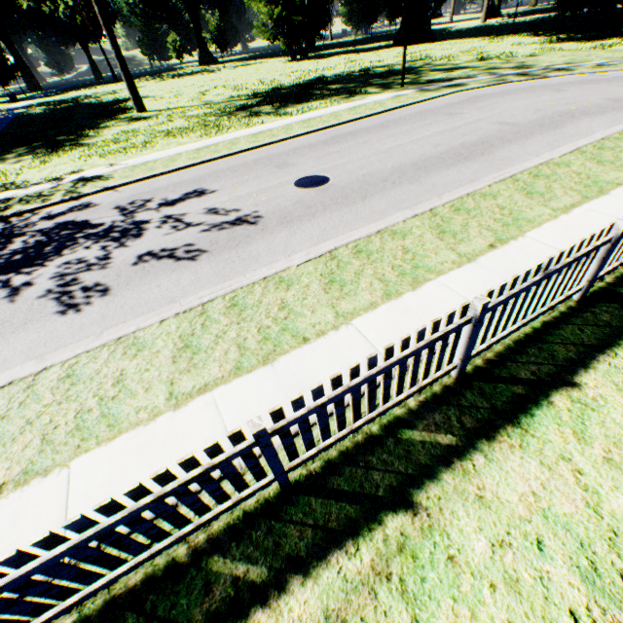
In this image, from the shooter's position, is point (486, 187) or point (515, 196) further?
point (486, 187)

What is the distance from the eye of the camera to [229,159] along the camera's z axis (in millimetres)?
12500

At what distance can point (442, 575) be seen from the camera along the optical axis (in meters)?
2.65

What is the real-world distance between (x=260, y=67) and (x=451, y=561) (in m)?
53.9

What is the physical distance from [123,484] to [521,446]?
14.3 ft

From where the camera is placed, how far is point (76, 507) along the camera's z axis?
3.32 metres

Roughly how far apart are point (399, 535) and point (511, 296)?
107 inches

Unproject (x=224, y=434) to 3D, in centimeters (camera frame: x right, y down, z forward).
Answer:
(-104, 147, 373)

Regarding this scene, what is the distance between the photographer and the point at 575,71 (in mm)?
16062

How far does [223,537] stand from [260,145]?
13.7m

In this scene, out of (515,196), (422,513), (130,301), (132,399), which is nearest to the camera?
(422,513)

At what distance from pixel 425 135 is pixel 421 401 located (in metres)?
11.2

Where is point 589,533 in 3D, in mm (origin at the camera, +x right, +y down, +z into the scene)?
(2438, 1951, 2732)

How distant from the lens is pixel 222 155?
1261cm

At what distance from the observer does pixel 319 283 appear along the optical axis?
18.5ft

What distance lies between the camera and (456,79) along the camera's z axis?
60.6 feet

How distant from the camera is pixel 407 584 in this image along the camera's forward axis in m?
2.63

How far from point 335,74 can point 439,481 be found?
33.4 m

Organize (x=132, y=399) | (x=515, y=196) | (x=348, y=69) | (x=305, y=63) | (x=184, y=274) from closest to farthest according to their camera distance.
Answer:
(x=132, y=399) < (x=184, y=274) < (x=515, y=196) < (x=348, y=69) < (x=305, y=63)

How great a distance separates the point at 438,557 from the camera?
274cm

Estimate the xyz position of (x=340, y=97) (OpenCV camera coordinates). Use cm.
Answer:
(177, -1317, 1920)

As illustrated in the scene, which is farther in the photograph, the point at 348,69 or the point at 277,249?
the point at 348,69

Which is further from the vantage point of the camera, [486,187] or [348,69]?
[348,69]
